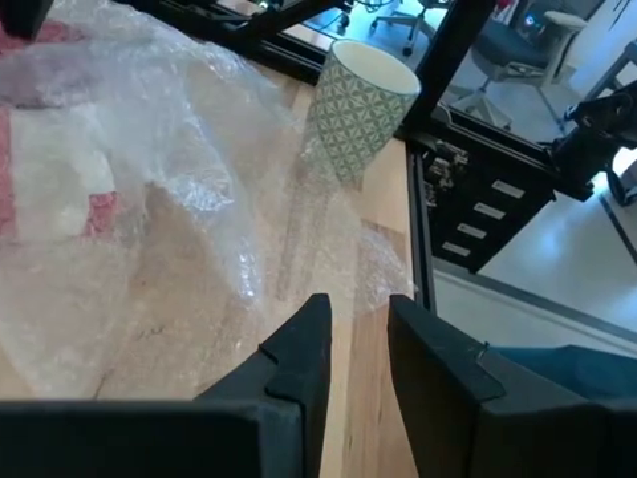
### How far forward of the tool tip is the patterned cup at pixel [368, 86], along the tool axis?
25.8 cm

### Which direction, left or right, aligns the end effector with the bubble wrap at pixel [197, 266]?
Left

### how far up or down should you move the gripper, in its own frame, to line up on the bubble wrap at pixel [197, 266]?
5.8 cm down

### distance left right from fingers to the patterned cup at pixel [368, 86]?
2.4 cm to the right

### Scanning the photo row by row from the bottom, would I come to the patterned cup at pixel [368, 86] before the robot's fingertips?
No

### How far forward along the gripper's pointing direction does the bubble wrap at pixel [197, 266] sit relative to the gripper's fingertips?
17.0 cm

